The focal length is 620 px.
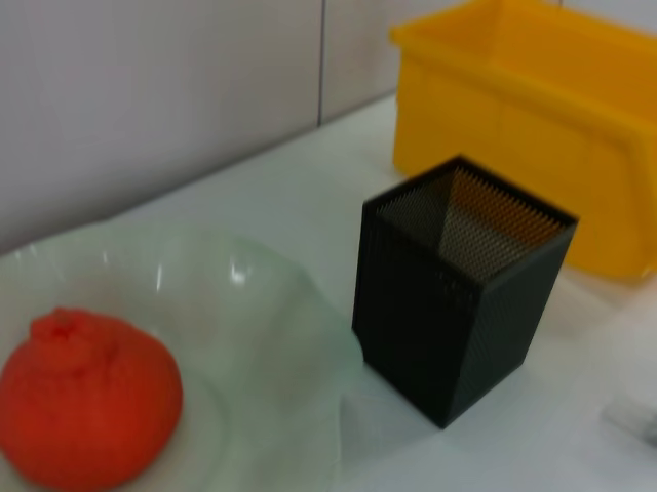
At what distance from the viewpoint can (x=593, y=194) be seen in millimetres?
381

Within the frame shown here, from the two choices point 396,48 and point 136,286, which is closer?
point 136,286

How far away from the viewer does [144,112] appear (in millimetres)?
441

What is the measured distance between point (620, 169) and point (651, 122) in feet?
0.439

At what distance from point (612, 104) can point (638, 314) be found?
167 millimetres

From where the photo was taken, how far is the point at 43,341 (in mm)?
268

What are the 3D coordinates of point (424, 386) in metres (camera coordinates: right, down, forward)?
(0.053, 0.071, 0.322)

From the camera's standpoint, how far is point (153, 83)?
1.421 feet

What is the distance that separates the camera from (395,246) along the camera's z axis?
0.290 metres

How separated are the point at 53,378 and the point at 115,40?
23.0 cm

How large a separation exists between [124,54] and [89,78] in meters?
0.027

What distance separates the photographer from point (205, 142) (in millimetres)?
494

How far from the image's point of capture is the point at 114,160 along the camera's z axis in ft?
1.463

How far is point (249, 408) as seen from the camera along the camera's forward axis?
1.078ft

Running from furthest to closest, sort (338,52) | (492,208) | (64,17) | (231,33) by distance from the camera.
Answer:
(338,52)
(231,33)
(64,17)
(492,208)

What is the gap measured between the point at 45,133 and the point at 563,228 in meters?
0.313

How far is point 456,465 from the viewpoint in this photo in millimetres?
314

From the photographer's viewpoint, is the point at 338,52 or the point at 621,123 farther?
the point at 338,52

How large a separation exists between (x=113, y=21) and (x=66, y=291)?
17.2 centimetres

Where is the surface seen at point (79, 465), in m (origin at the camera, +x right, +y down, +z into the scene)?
(-0.104, 0.093, 0.271)

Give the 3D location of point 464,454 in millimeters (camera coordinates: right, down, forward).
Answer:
(72, 104, 318)

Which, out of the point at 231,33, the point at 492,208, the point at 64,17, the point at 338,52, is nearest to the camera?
the point at 492,208

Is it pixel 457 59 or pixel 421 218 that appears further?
pixel 457 59
